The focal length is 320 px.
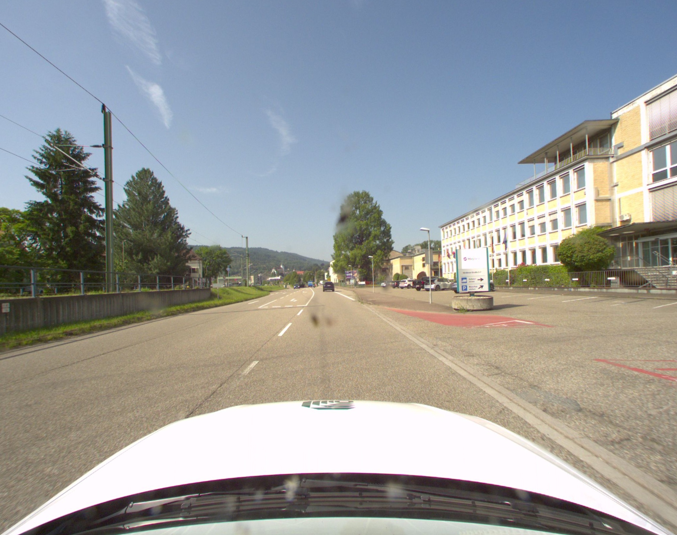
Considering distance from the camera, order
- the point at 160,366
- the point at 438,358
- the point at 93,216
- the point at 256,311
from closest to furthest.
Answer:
1. the point at 160,366
2. the point at 438,358
3. the point at 256,311
4. the point at 93,216

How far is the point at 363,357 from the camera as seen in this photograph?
6.42 metres

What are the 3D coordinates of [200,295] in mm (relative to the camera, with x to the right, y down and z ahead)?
(-12406, 2470, 27572)

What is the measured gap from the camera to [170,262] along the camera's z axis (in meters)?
56.4

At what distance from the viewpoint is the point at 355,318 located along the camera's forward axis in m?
13.1

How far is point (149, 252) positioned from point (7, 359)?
188 ft

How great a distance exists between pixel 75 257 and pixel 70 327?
30221mm

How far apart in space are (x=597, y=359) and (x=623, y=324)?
5183 millimetres

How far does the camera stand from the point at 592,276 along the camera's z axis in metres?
27.0

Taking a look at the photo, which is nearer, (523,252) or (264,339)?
(264,339)

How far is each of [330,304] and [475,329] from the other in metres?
13.8

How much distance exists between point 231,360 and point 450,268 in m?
59.6

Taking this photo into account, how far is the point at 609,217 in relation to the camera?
1170 inches

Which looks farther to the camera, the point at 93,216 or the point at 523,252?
the point at 523,252

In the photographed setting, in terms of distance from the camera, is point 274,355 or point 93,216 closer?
point 274,355

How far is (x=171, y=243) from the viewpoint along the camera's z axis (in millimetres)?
57239

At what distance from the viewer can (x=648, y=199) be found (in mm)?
27026

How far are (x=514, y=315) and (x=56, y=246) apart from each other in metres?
45.4

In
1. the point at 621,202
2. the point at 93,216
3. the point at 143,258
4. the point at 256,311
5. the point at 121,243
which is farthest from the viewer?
the point at 143,258

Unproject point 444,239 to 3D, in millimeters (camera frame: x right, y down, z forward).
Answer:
(20410, -5323, 62956)

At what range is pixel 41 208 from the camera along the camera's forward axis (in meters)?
31.2

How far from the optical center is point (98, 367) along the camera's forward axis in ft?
19.0

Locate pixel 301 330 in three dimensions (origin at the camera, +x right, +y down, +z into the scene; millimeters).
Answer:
(-1223, 2026, 10084)
